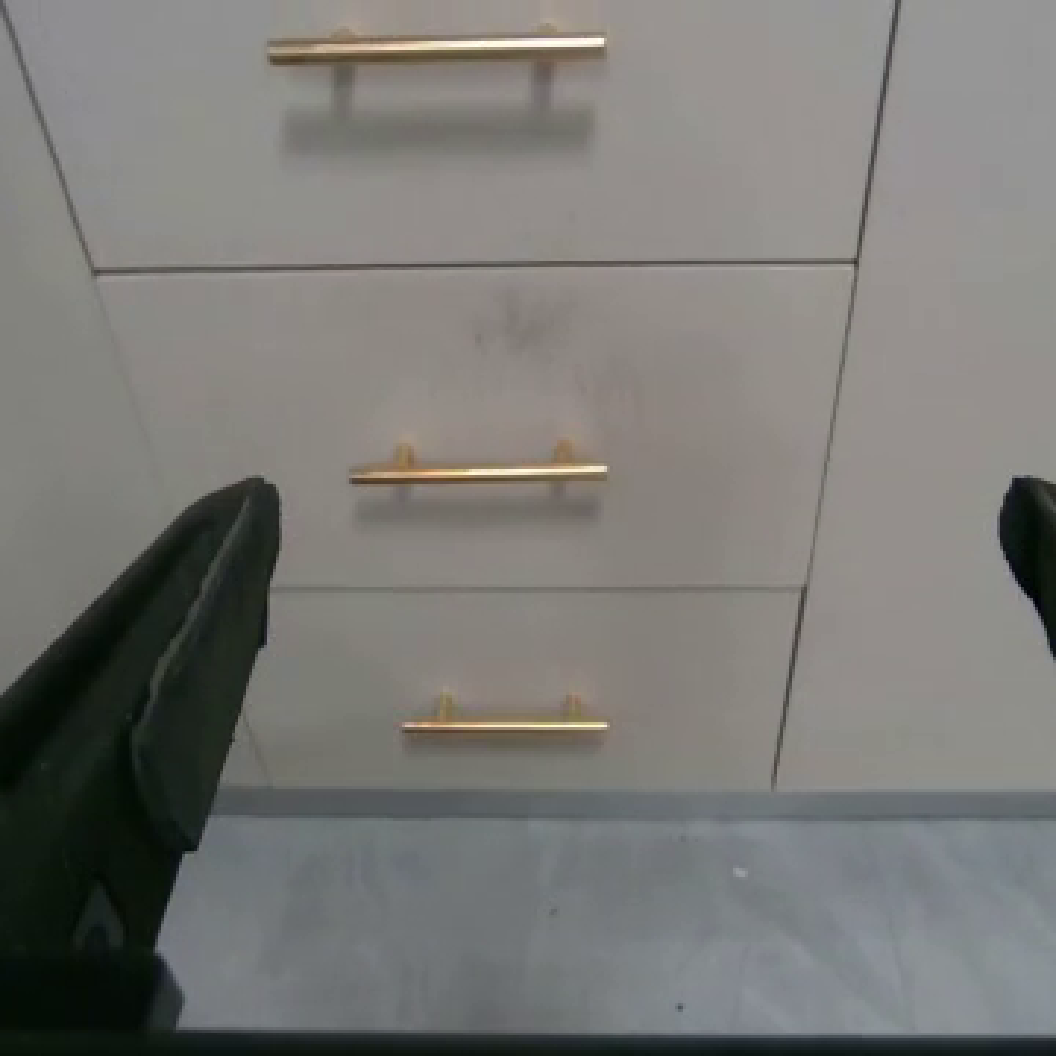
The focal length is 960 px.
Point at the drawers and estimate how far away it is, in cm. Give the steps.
Position in the image: (479, 412)
Endpoints: (154, 429), (822, 429)
Apparent size = 822 - 154 = 668 px
True size ~ 40.6 cm
Depth = focal length * true size / apparent size = 960 * 40.6 / 668 = 58.3 cm
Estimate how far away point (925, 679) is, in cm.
72.4
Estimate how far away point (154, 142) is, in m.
0.469
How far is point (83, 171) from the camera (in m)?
0.477
